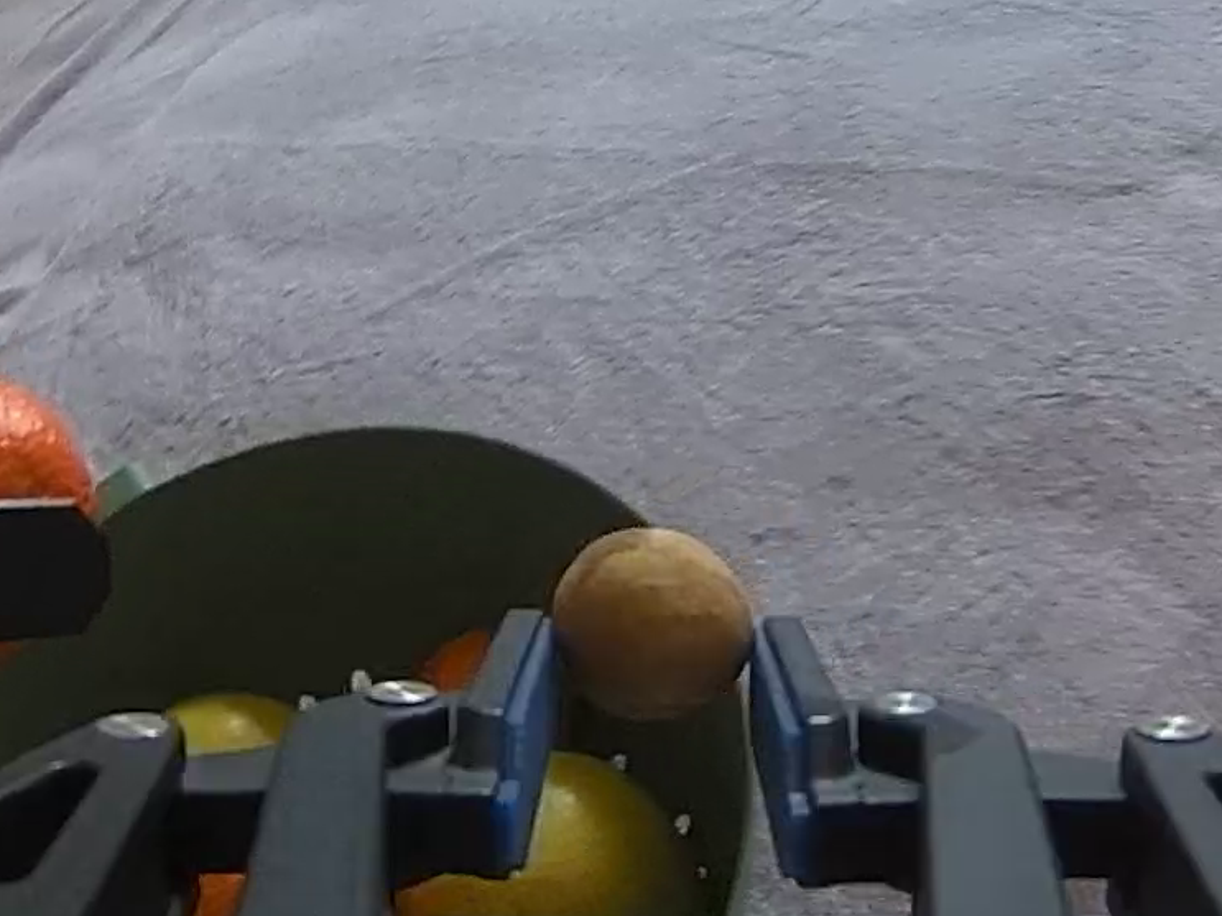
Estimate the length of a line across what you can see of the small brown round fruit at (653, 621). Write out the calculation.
Actual span ≈ 2.2 cm
Edge pixels: (629, 530), (680, 717)
Span in the image = sqrt((680 - 629)^2 + (717 - 530)^2) = 194 px
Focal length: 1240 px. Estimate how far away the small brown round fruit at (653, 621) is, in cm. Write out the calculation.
Distance = focal length * actual span / span in the image = 1240 * 2.2 / 194 = 14.1 cm
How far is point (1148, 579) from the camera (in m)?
0.28
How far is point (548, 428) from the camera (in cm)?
37.7
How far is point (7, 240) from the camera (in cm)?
58.5
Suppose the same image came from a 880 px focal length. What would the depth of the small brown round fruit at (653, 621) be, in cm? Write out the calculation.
Distance = focal length * actual span / span in the image = 880 * 2.2 / 194 = 10.0 cm
